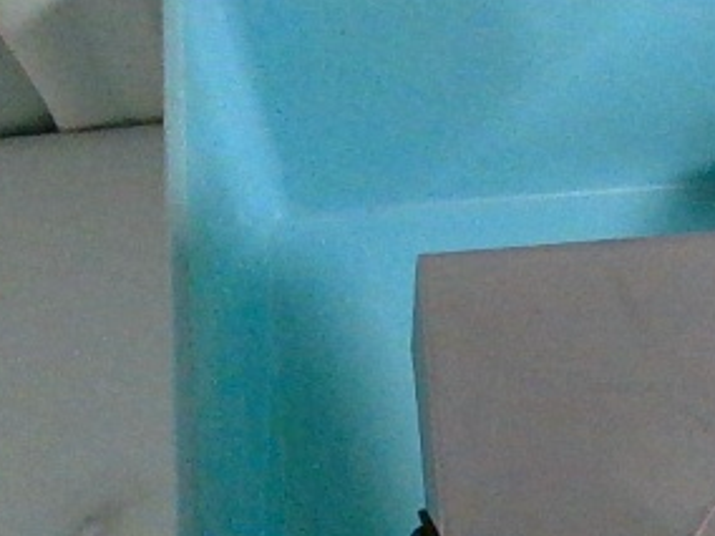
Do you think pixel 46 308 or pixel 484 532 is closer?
pixel 484 532

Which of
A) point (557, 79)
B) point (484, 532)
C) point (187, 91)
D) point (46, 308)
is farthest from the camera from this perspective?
point (46, 308)

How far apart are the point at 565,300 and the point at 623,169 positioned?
0.205 m

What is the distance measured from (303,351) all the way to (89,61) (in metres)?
0.095

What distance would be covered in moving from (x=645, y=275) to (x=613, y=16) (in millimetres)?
153

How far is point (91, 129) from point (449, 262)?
0.778 feet

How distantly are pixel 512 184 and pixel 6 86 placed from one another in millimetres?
145

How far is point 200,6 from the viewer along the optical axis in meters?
0.213

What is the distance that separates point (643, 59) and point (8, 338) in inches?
7.37

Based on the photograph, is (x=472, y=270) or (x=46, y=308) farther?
(x=46, y=308)

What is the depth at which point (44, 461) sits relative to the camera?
27.2cm

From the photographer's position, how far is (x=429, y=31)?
0.236 metres

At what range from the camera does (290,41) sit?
0.768 ft

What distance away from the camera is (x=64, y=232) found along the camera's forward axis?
0.992 ft

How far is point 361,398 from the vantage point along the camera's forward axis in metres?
0.272

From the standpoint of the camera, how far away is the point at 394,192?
291 millimetres

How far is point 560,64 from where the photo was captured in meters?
0.249

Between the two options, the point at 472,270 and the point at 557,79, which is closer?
the point at 472,270

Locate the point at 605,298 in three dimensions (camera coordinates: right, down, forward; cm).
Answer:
(2.5, 0.3, 9.8)

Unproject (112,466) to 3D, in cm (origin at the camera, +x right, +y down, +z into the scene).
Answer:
(-6.5, 5.3, 27.0)

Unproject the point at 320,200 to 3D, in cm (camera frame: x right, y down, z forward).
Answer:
(-1.0, -1.9, 29.1)

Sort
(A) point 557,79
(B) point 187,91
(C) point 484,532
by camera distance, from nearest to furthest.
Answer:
(C) point 484,532, (B) point 187,91, (A) point 557,79

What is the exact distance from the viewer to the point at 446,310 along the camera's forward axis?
9.8 centimetres
